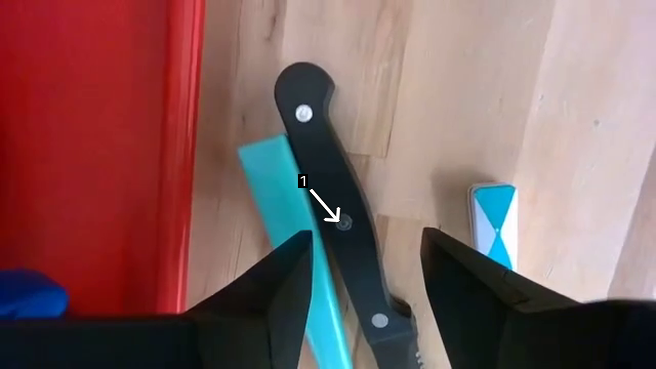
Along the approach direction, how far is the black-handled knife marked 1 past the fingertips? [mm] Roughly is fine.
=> 9 mm
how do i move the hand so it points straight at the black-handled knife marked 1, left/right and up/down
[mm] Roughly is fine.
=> 9 mm to the left, 3 mm up
